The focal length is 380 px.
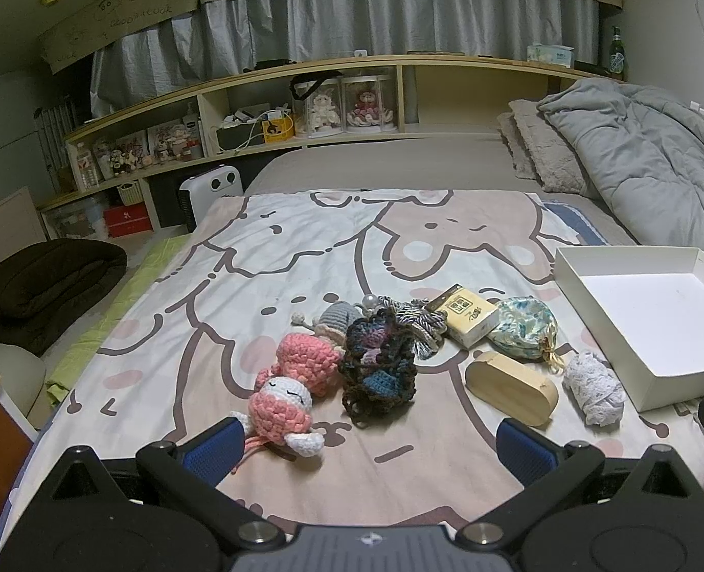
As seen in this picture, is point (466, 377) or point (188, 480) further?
point (466, 377)

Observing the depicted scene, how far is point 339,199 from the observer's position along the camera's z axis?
779mm

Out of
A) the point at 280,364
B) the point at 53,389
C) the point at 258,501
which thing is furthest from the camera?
the point at 53,389

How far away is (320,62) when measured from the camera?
1.108 metres

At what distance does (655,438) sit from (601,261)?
304mm

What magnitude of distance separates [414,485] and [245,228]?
1.848 feet

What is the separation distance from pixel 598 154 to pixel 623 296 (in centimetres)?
48.1

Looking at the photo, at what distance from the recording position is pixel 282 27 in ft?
4.223

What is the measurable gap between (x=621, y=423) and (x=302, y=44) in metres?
1.572

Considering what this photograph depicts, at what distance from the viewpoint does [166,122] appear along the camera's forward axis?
4.376 feet

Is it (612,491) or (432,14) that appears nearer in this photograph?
(612,491)

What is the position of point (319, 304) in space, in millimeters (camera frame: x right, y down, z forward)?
(-41, 24, 480)

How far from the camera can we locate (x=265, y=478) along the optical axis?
0.269m

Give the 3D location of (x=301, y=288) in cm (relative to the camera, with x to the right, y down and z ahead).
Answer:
(-6.9, 0.3, 51.7)

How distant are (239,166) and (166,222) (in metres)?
0.415

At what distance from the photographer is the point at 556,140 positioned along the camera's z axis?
2.852ft

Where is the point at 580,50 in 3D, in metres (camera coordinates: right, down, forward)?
(0.943, -1.056, 1.186)

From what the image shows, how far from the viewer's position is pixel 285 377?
0.312m

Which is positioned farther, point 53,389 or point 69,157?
point 69,157

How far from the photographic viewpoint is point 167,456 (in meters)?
0.082

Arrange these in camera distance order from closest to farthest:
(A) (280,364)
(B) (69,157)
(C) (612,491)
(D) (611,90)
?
(C) (612,491)
(A) (280,364)
(D) (611,90)
(B) (69,157)

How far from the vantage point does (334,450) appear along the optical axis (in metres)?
0.292

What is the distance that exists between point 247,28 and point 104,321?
1.308 meters
